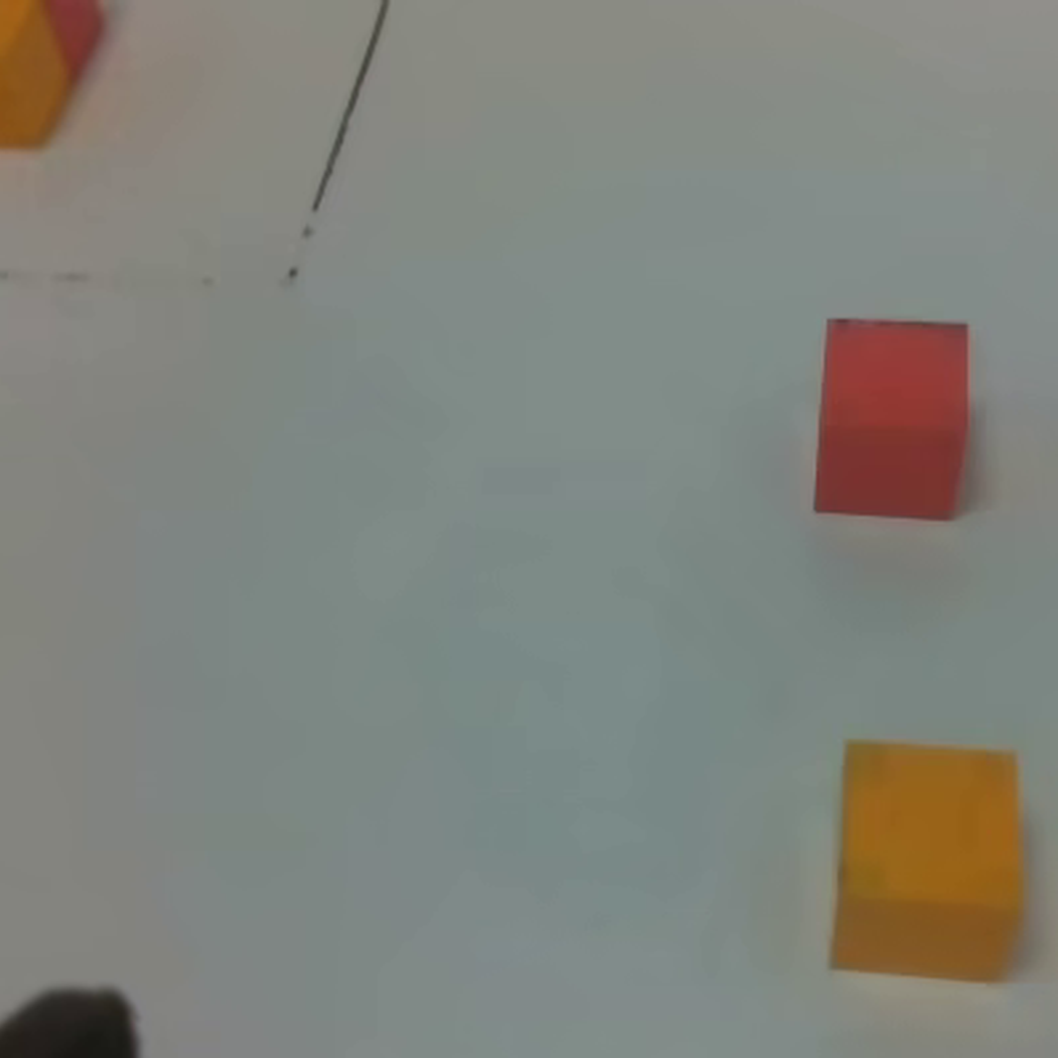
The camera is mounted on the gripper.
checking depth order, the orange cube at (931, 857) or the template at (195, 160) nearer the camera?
The orange cube.
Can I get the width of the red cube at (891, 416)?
Around 1.6 inches.
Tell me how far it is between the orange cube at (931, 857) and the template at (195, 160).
Around 14.8 inches.
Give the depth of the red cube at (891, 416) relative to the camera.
Around 17.3 inches.
